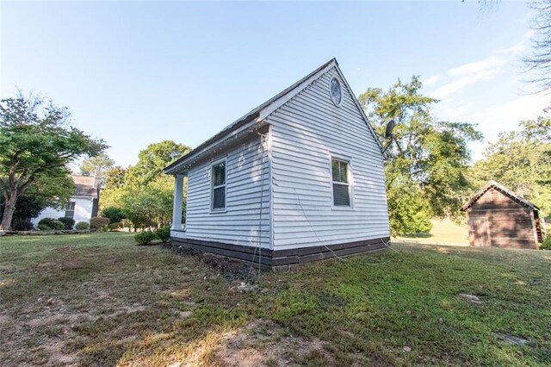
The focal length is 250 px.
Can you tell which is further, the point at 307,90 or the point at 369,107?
the point at 369,107

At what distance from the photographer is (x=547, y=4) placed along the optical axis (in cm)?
521

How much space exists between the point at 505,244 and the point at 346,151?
17.2 meters

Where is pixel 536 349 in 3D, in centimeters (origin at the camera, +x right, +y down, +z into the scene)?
(253, 161, 240)

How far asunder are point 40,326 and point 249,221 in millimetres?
3729

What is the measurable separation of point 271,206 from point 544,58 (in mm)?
7189

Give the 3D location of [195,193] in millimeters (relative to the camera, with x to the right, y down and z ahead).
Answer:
(-2779, 345, 8641)

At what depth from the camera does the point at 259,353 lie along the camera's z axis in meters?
2.28

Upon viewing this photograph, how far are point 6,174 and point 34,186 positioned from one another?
3.47 meters

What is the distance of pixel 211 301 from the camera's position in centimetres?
365

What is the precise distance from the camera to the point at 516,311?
10.8 ft

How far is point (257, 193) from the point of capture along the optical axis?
564 centimetres

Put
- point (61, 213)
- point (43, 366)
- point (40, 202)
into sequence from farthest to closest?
point (61, 213), point (40, 202), point (43, 366)

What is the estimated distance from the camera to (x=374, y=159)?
8594 millimetres

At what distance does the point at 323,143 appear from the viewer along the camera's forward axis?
266 inches

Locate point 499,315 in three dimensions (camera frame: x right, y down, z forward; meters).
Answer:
(2.85, 1.68, 3.15)

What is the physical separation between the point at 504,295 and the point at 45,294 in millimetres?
7286

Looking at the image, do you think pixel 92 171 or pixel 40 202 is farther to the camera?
pixel 92 171

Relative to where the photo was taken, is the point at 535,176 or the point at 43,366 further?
the point at 535,176

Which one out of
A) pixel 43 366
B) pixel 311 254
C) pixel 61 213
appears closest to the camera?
pixel 43 366

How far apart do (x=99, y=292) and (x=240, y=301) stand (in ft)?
7.89

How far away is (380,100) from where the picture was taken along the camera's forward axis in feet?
69.5

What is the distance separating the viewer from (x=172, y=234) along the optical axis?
385 inches
